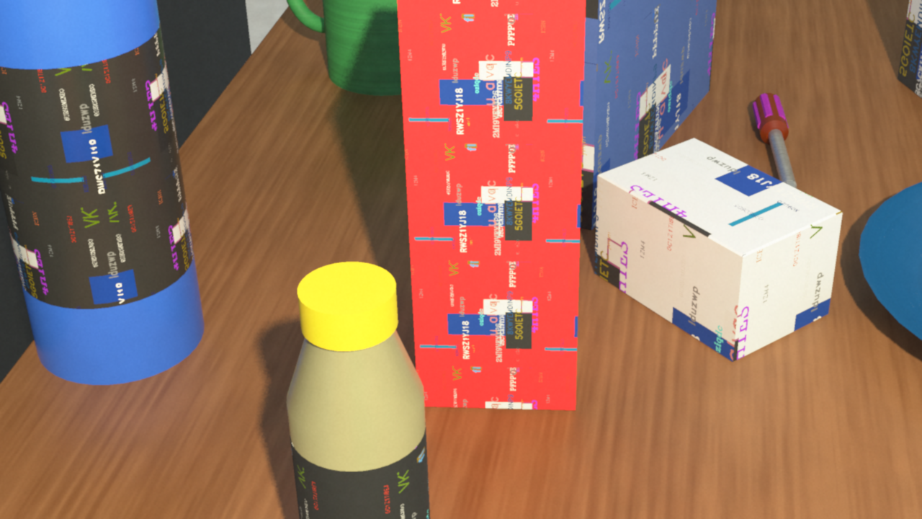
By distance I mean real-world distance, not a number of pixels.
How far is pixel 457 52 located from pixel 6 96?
18.0 centimetres

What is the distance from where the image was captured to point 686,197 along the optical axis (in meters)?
0.619

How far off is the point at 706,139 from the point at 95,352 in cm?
37.7

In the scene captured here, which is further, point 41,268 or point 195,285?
point 195,285

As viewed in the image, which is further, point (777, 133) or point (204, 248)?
point (777, 133)

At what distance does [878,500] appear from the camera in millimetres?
525

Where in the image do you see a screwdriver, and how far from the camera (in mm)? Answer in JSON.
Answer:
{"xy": [774, 132], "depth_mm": 769}

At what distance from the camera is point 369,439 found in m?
0.420

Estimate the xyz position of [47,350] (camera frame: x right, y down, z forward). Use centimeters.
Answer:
(-18.2, 4.0, 60.3)

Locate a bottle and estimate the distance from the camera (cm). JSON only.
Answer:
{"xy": [356, 401], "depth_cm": 41.6}

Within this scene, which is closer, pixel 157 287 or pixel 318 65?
pixel 157 287

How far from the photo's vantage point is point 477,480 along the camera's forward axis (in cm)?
54.1

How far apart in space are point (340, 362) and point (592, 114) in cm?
29.4

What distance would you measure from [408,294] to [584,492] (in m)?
0.162

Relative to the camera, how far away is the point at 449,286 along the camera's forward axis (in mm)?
548

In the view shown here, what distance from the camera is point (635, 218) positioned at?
0.627 metres

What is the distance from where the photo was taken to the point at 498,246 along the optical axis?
1.762 ft

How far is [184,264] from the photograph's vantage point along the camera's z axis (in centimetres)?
60.2

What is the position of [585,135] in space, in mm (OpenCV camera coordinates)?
(62, -62, 678)
